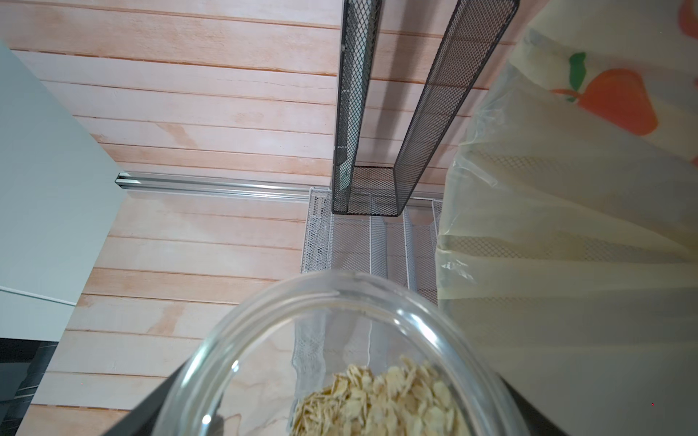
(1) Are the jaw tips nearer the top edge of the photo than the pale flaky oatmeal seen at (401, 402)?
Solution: yes
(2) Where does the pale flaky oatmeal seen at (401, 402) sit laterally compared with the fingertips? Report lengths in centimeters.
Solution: 1.6 to the right
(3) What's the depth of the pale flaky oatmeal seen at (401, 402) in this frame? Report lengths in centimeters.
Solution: 6.0
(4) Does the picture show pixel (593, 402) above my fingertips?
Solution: no
